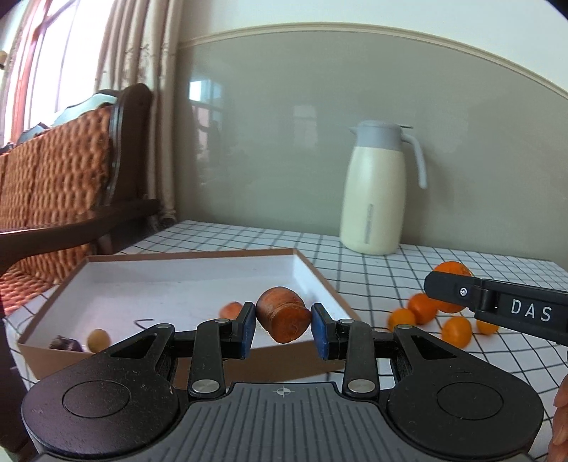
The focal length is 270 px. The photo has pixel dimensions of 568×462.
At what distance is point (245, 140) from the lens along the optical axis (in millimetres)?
645

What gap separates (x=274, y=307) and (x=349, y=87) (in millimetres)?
610

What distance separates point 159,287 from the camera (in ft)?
1.133

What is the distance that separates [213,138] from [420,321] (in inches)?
25.34

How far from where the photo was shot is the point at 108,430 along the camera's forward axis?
0.038 meters

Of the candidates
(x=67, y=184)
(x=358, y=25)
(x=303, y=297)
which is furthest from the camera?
(x=67, y=184)

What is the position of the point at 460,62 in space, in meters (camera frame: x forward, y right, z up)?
(0.449, 0.462, 0.481)

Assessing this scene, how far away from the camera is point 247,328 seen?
0.114 meters

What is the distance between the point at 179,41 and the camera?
585 mm

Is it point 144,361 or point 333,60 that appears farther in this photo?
point 333,60

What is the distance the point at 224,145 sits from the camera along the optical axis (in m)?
0.661

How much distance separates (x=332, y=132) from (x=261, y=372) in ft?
1.842

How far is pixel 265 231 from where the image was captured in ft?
2.085

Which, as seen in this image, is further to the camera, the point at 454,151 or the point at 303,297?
the point at 454,151

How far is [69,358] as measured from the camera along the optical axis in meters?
0.149

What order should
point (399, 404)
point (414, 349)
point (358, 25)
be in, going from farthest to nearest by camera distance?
point (358, 25) → point (414, 349) → point (399, 404)

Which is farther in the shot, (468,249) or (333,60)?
(468,249)

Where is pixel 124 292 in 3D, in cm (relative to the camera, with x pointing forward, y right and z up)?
(32.0, -22.3, -6.4)

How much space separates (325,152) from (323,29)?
34.9 centimetres

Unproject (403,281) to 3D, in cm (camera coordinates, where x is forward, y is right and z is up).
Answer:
(41.1, 19.9, -5.9)

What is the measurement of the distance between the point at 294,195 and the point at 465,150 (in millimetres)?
465

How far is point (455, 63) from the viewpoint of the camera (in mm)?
456

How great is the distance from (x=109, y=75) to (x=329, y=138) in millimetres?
715
